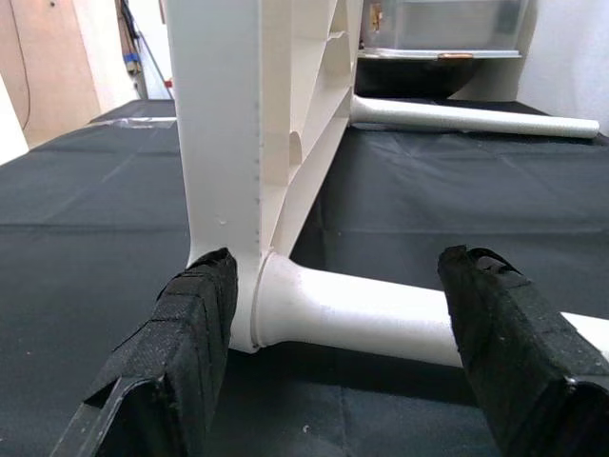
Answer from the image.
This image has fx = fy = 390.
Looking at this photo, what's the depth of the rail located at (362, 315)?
173 mm.
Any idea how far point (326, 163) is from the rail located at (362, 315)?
283 mm.
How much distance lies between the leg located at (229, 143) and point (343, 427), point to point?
130 mm.
